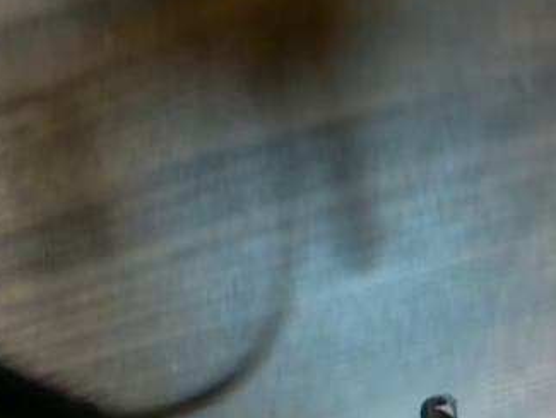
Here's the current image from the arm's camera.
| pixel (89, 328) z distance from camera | 4.7in |
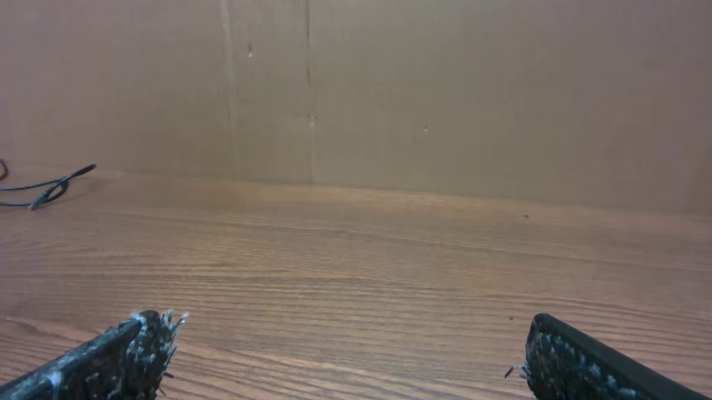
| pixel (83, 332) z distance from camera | 13.2in |
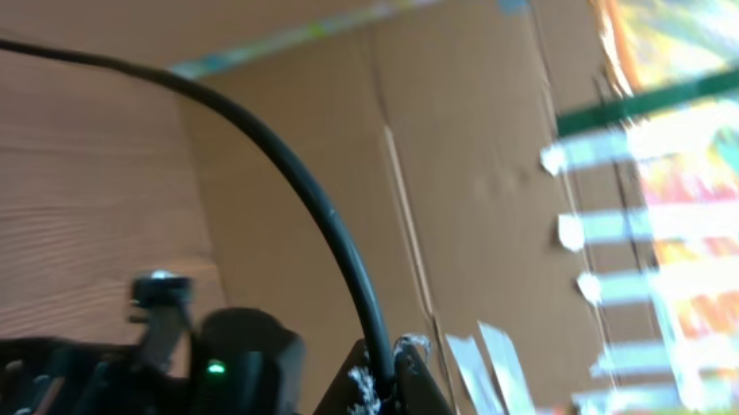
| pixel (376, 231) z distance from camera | 35.1in |
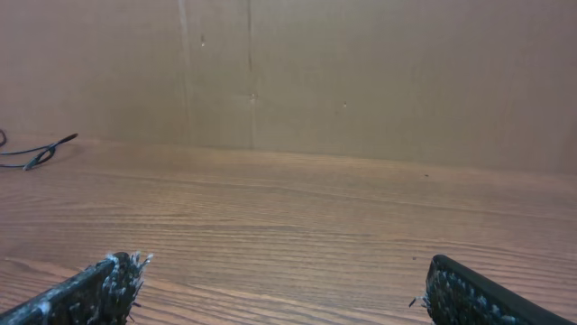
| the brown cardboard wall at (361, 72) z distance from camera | 22.3in |
